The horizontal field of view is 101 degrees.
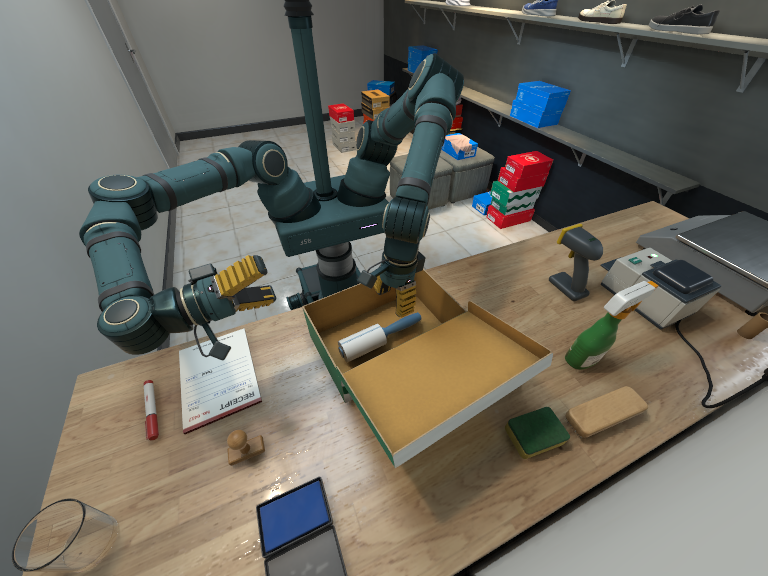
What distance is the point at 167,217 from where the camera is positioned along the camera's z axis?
2628mm

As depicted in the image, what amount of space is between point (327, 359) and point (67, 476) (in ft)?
1.617

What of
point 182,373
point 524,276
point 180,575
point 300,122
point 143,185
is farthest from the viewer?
point 300,122

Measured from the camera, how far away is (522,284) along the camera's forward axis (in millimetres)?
912

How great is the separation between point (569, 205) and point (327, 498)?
261.8 cm

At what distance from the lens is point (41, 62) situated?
4.761ft

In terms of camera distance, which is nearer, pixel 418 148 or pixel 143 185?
pixel 418 148

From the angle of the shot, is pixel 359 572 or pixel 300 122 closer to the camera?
pixel 359 572

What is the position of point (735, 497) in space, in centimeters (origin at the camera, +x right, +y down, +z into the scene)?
(10.9, 6.5, 9.8)

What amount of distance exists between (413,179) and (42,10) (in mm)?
2408

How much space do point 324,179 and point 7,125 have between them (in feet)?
3.746

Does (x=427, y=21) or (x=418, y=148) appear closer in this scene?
(x=418, y=148)

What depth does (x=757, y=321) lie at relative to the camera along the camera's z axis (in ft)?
2.449

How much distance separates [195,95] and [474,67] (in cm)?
330.4

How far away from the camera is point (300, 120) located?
4.529 m

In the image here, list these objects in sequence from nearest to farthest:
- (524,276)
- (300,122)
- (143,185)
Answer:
(143,185) < (524,276) < (300,122)

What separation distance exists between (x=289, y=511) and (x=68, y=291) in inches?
48.82

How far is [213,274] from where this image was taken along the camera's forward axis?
51.3cm

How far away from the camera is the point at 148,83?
11.215 feet

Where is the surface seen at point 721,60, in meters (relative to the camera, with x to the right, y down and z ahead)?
(1.579, -1.064, 1.486)

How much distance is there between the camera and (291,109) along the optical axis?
4.406 meters

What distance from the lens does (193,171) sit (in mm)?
740

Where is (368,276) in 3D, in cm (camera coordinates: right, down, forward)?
(-2.7, -2.0, 56.1)
